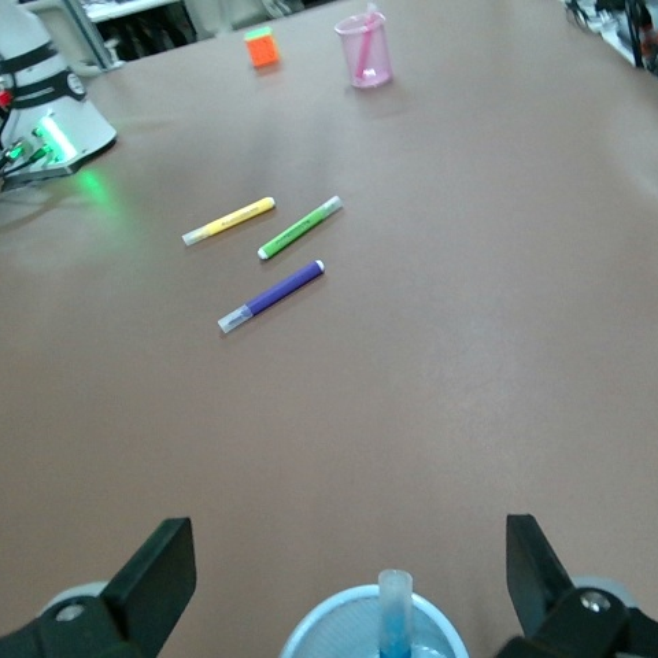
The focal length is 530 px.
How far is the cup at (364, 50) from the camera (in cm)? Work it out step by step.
Physical span ≈ 7.8 cm
Edge pixels: (344, 56), (387, 45)
Apparent span = √((387 - 344)² + (56 - 45)²) = 44 px
Depth = focal length · physical span / apparent span = 530 · 7.8 / 44 = 94.0 cm
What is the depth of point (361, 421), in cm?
44.2
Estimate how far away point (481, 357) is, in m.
0.462
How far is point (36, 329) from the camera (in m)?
0.647
